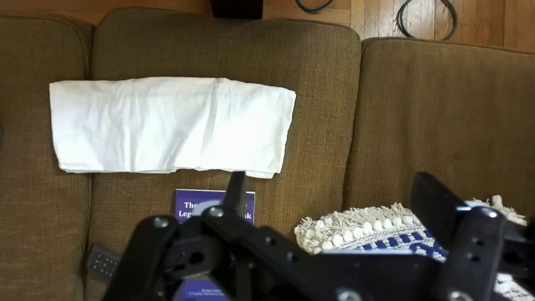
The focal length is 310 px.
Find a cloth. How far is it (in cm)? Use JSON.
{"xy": [151, 124], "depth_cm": 59.1}
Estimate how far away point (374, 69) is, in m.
0.633
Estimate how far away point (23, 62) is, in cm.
59.5
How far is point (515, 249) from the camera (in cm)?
11.1
